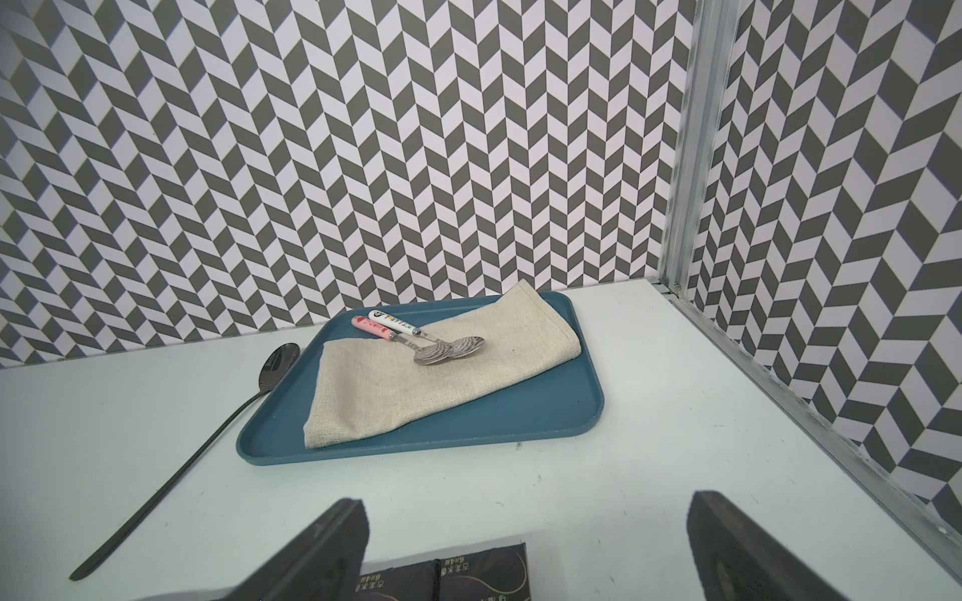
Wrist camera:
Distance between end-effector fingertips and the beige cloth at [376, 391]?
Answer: 23.8 centimetres from the fingertips.
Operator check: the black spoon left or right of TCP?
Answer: For the black spoon, it's left.
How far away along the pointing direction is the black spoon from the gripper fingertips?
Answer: Still 24.0 centimetres.
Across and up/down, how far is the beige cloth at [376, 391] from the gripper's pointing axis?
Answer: It's 11.3 centimetres to the left and 11.0 centimetres down.
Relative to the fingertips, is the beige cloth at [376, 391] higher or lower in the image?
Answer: The beige cloth at [376, 391] is higher in the image.
